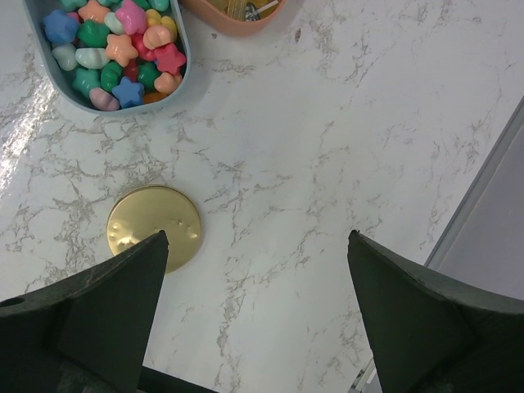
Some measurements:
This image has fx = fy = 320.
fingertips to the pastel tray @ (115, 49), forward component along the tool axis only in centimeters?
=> 16.3 centimeters along the approach axis.
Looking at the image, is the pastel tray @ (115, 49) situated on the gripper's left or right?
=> left
